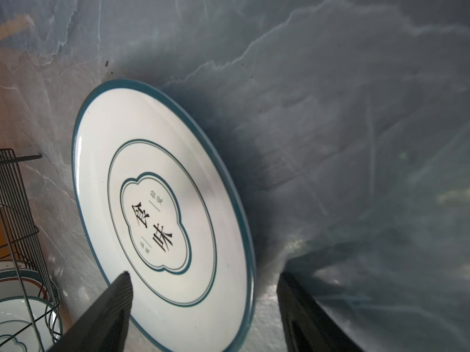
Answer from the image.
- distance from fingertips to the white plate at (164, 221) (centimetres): 5.3
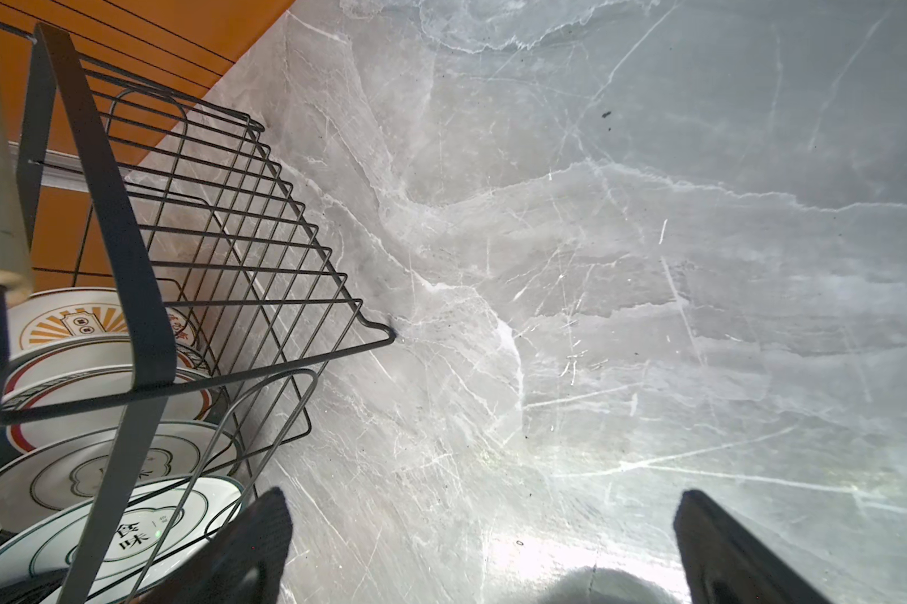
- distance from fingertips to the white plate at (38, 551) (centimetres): 44.9
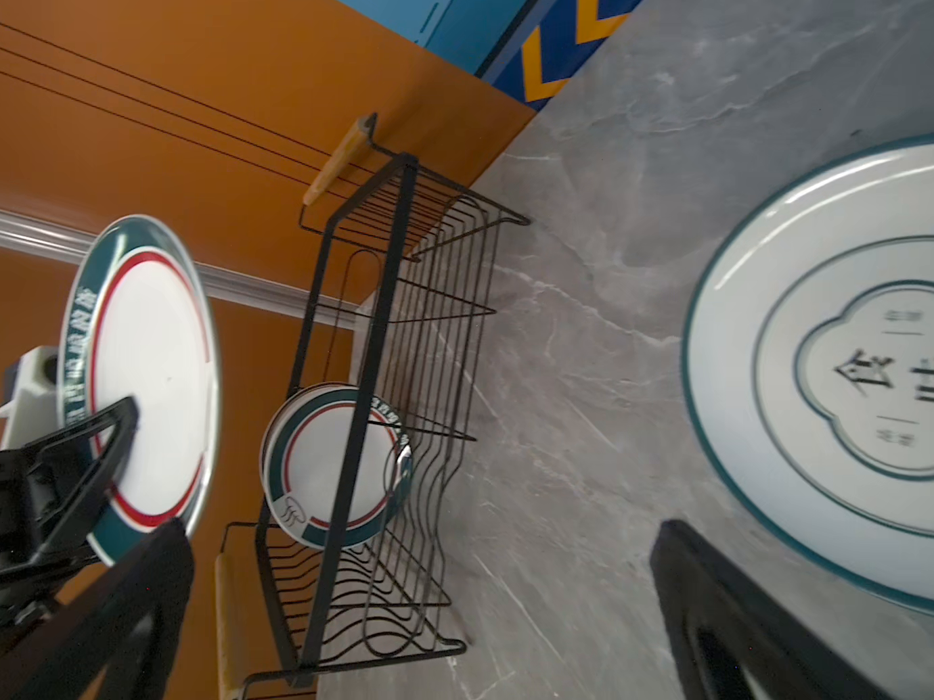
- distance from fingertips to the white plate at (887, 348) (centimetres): 23.3
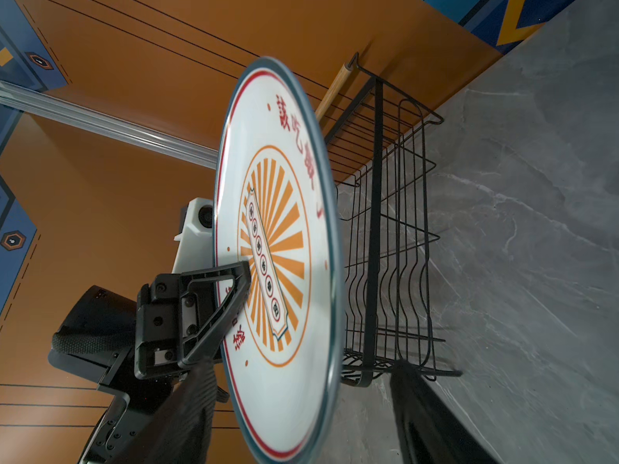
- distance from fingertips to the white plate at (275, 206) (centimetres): 7.6
